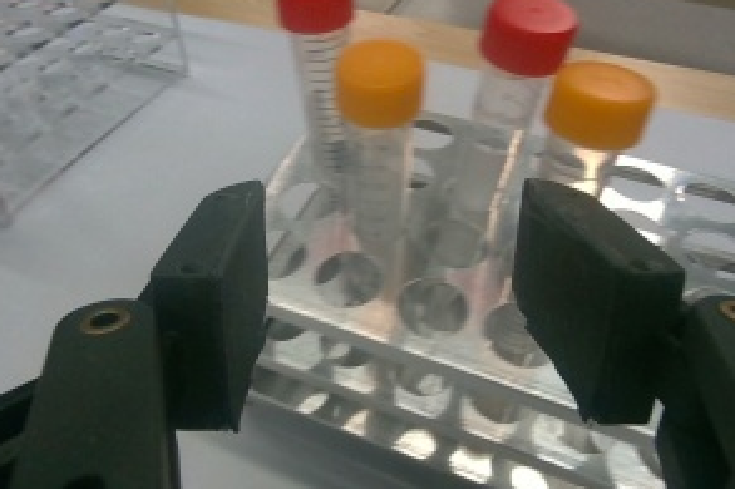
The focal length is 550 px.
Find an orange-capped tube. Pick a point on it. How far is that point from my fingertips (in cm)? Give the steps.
Where the fingertips would meet: pixel (396, 259), depth ≈ 11.2 cm
Orange-capped tube: pixel (603, 96), depth ≈ 11.0 cm
Ahead = object depth − fingertip depth = 11.0 − 11.2 = -0.2 cm
Right of the fingertips ≈ 4.2 cm
Down from the fingertips ≈ -3.3 cm
Distance = √(ahead² + right² + down²) = √((-0.2)² + 4.2² + (-3.3)²) = 5.3 cm
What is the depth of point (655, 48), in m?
1.832
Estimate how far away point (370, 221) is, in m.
0.154
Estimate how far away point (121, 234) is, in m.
0.263
